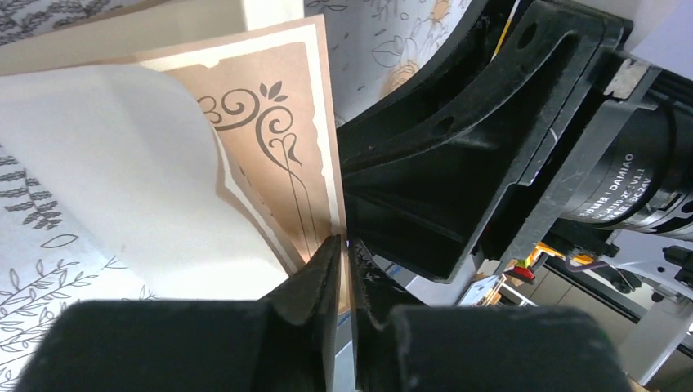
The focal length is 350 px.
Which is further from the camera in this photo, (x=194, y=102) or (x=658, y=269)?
(x=658, y=269)

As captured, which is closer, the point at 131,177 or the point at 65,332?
the point at 65,332

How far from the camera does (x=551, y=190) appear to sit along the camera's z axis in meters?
0.117

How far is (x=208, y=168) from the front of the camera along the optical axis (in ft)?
0.372

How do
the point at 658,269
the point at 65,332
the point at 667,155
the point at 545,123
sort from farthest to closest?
the point at 658,269 → the point at 667,155 → the point at 545,123 → the point at 65,332

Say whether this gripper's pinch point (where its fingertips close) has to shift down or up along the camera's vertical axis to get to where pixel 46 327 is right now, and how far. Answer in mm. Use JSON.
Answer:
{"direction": "down", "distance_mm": 29}

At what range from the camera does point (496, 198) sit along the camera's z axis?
117mm

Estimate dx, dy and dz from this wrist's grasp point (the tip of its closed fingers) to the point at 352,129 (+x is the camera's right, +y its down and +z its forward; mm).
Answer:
(4, -51, 11)

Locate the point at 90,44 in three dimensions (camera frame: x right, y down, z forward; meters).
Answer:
(-0.068, -0.041, 0.092)

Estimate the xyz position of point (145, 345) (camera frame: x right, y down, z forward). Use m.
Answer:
(-0.018, 0.013, 0.031)

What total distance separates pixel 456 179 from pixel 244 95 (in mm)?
79

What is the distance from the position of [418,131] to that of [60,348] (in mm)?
111

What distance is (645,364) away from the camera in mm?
811

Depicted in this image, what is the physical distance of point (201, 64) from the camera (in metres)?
0.099

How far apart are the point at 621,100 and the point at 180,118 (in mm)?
124

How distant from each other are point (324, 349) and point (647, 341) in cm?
110.7

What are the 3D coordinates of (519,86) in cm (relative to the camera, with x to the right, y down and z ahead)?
(4.7, -3.1, 9.6)

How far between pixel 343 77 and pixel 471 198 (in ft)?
0.292

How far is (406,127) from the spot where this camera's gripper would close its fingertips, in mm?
59

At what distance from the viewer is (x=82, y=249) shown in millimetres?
124

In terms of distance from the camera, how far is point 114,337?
0.104 feet

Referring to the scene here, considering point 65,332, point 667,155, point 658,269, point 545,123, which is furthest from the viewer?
point 658,269

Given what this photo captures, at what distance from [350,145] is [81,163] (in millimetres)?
102

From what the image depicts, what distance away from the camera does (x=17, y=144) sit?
0.308 ft

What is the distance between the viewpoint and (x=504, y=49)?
107 millimetres

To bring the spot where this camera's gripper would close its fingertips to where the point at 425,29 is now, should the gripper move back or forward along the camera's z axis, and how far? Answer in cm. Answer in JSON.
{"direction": "forward", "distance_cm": 5.2}

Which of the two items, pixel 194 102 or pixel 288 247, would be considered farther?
pixel 288 247
